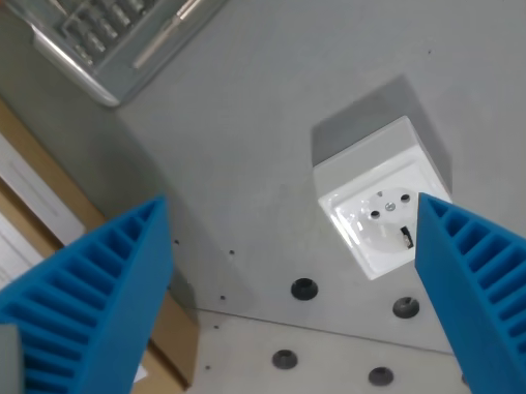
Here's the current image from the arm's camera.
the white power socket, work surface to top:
0.049 metres
